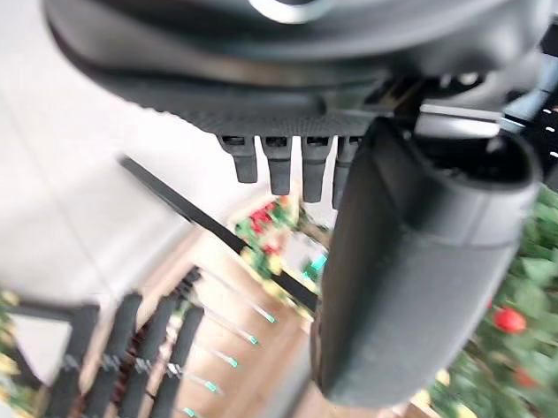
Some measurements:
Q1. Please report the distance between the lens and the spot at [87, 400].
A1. About 17.4 centimeters

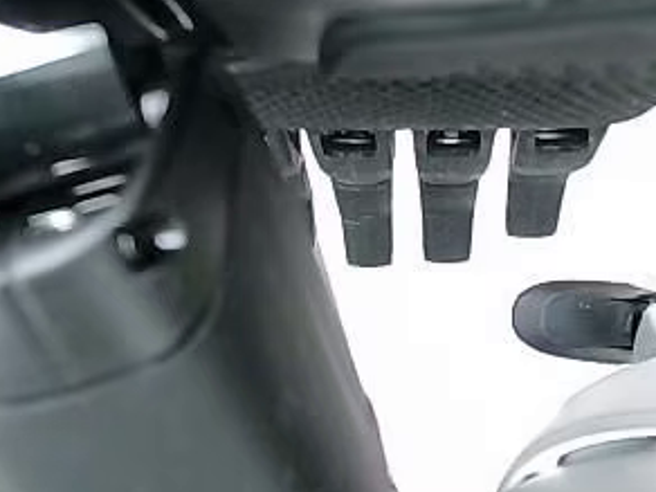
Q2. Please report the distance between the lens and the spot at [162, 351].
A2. About 5.6 centimeters

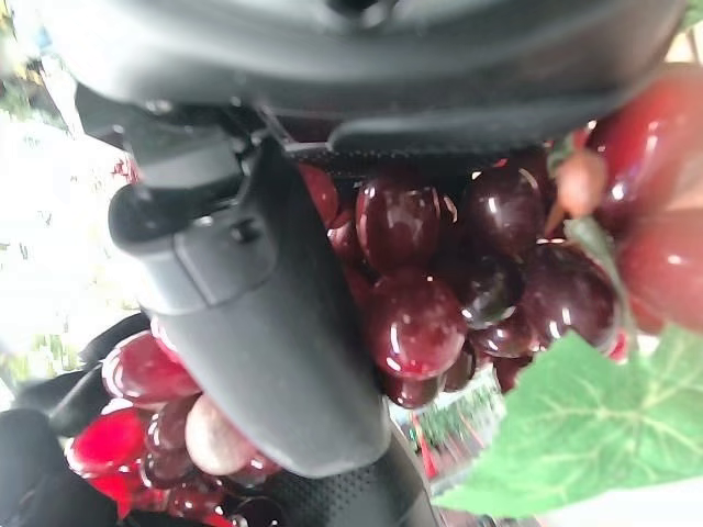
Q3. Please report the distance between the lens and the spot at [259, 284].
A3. About 6.1 centimeters

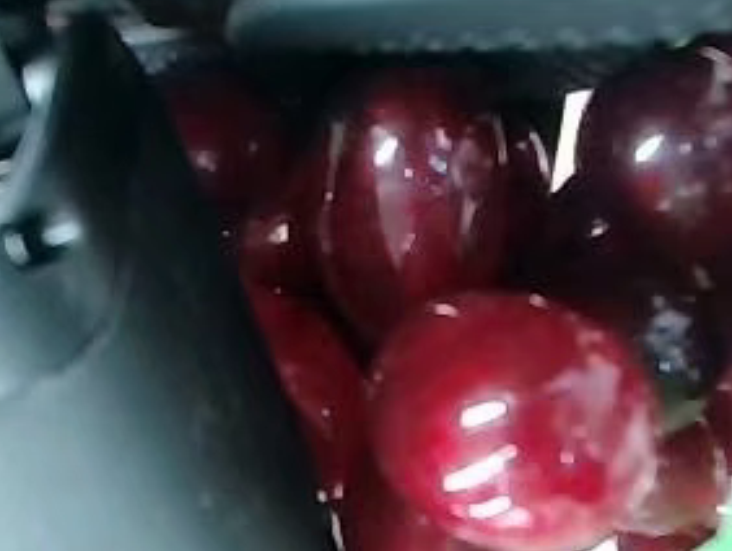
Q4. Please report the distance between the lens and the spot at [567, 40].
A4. About 7.0 centimeters

